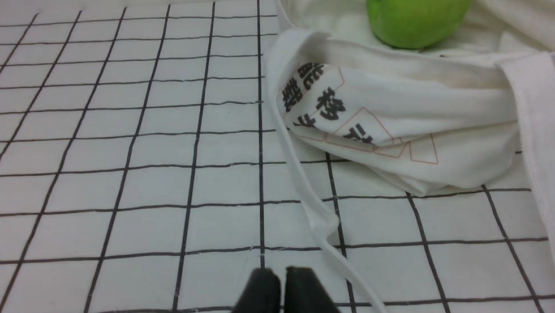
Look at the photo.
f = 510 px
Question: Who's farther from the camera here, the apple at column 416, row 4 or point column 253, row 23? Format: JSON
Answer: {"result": "point column 253, row 23"}

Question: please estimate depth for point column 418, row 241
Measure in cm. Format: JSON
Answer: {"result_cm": 29.6}

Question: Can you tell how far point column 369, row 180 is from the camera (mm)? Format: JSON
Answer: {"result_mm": 337}

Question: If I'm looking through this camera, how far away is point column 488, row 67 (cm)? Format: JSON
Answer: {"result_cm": 27.2}

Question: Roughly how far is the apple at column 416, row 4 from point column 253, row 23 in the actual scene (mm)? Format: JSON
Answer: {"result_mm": 211}

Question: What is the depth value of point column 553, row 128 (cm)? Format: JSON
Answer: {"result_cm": 24.8}

